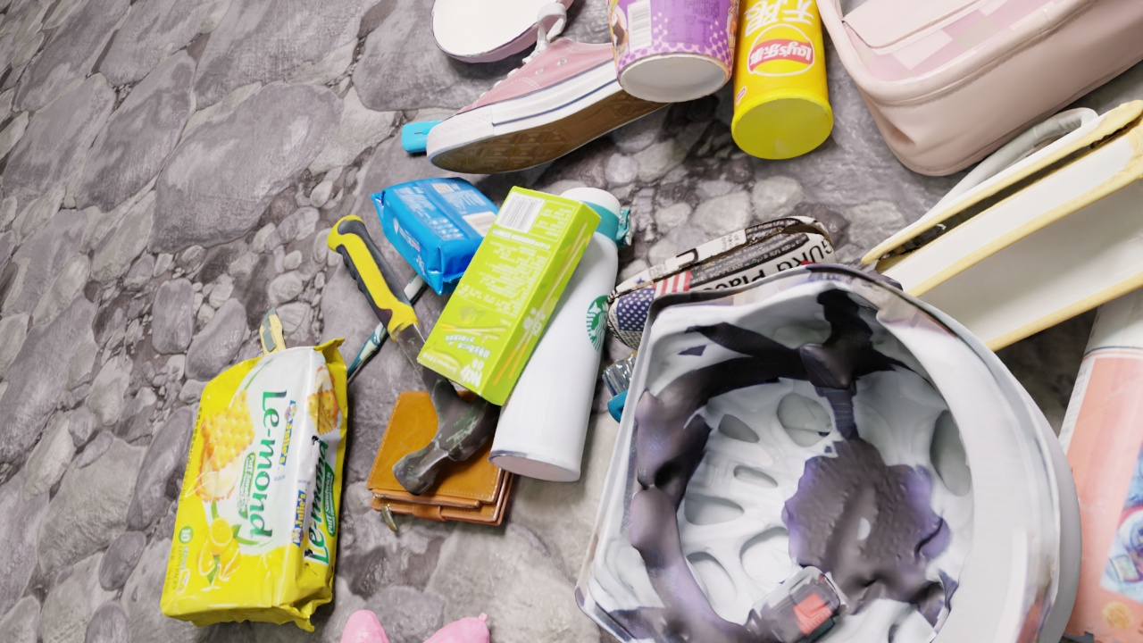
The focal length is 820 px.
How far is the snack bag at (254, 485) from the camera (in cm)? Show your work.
Edges: (272, 351), (248, 621)
True size parallel to the image plane ~ 23.6 cm
Size in the image = sqrt((272 - 248)**2 + (621 - 351)**2) = 271 px
Depth = focal length * true size / size in the image = 820 * 23.6 / 271 = 71.4 cm
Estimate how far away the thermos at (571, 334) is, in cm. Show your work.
Edges: (601, 189), (529, 477)
True size parallel to the image plane ~ 22.6 cm
Size in the image = sqrt((601 - 529)**2 + (477 - 189)**2) = 297 px
Depth = focal length * true size / size in the image = 820 * 22.6 / 297 = 62.4 cm
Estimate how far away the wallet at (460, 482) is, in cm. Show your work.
Edges: (366, 480), (513, 479)
True size parallel to the image plane ~ 11.6 cm
Size in the image = sqrt((513 - 366)**2 + (480 - 479)**2) = 147 px
Depth = focal length * true size / size in the image = 820 * 11.6 / 147 = 64.7 cm
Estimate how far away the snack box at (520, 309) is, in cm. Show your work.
Edges: (566, 196), (459, 387)
True size parallel to the image plane ~ 16.2 cm
Size in the image = sqrt((566 - 459)**2 + (387 - 196)**2) = 219 px
Depth = focal length * true size / size in the image = 820 * 16.2 / 219 = 60.7 cm
